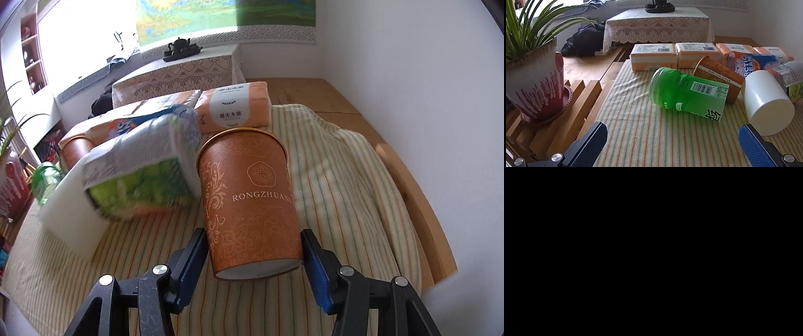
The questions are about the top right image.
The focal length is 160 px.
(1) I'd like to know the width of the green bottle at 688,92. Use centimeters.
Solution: About 5.7 cm
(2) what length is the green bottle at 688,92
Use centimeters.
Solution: About 11.5 cm
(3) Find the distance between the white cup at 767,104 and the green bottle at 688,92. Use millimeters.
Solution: About 113 mm
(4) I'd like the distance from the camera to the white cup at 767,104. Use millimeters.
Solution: About 181 mm
